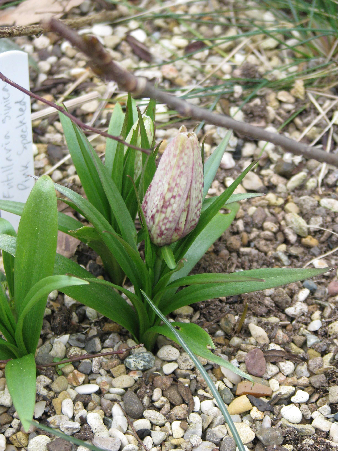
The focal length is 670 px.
The green strap-like leaf at (35, 252) has a depth from the camera of 23.2 cm.
The pink speckled flower bud at (175, 191) has a depth from the camera of 21.5 cm.
The speckled stone at (140, 361) has a depth from the camera of 25.9 cm.
The gray pebble at (270, 436) has a depth from the camera of 24.3 cm.
